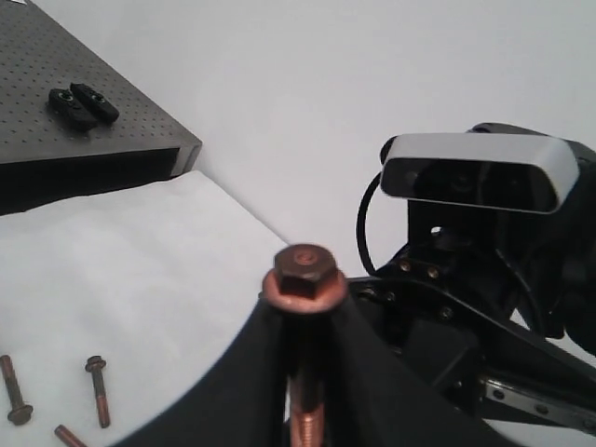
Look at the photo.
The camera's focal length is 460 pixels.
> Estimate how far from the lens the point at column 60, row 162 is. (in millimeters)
687 mm.
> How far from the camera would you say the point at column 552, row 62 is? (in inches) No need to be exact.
26 in.
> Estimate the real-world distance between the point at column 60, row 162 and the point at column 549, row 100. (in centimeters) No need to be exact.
72 cm.
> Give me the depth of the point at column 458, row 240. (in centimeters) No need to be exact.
23 cm.
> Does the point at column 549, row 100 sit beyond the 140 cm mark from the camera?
No.
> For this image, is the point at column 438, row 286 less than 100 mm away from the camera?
No.
